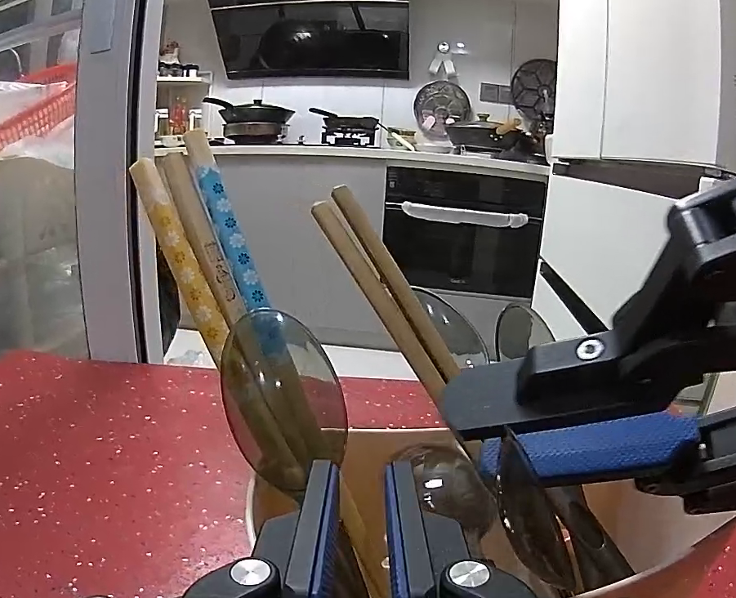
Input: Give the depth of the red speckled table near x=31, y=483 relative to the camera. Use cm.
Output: It's about 29 centimetres away.
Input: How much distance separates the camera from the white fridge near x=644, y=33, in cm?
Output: Around 62 centimetres.
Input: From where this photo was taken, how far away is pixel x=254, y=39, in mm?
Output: Around 2112 millimetres.
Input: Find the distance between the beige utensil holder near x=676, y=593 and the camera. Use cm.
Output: It's about 11 centimetres away.
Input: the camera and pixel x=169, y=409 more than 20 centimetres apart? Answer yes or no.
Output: yes
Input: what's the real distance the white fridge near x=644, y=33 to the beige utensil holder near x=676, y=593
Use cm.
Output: About 79 centimetres apart.
